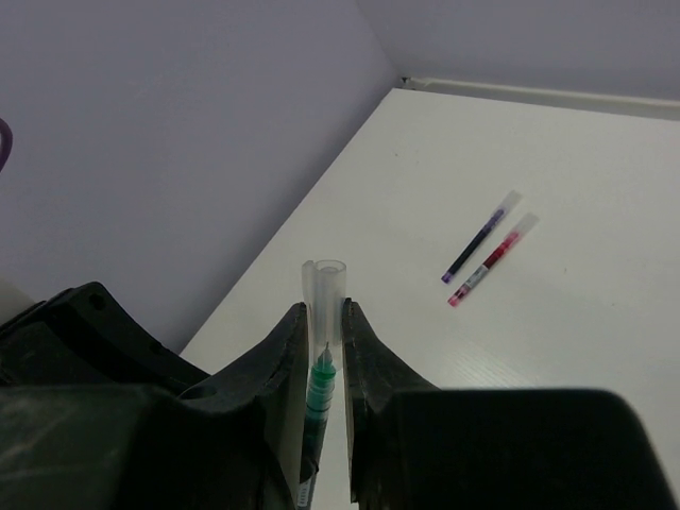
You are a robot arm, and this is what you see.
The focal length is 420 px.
Prompt: the depth at the dark blue pen at pixel (475, 244)? In meters, please.
Response: 0.502 meters

Prompt: I want the one farther from the camera, the point at (540, 171) or the point at (573, 347).
Response: The point at (540, 171)

Prompt: Looking at this photo, would you say the point at (476, 198) is nearer to the camera than the point at (67, 353)? (yes/no)
Response: No

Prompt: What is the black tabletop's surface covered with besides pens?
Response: The tabletop is white, not black, and otherwise looks mostly bare

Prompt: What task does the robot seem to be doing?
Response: Picking up or placing pens

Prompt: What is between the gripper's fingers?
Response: A green pen with a clear cap

Prompt: Estimate the camera's range to the dark red pen at pixel (490, 260). In meters, please.
Response: 0.481 meters

